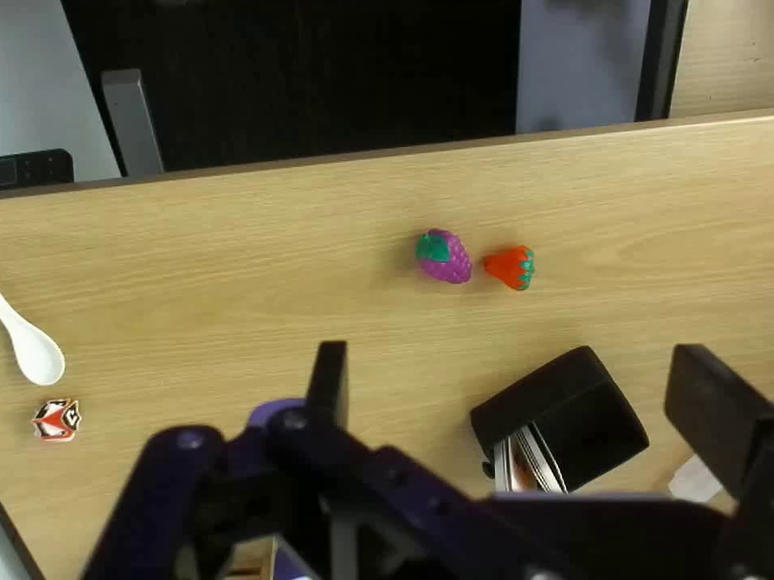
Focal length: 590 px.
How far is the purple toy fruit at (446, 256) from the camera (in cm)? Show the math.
Real size ≈ 5.9 cm
Edges: (416, 246), (471, 264)
Apparent size = √((471 - 416)² + (264 - 246)²) = 58 px
Depth = focal length · real size / apparent size = 590 · 5.9 / 58 = 60.0 cm
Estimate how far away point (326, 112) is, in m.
1.310
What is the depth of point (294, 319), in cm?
63.0
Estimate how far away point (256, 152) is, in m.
1.341
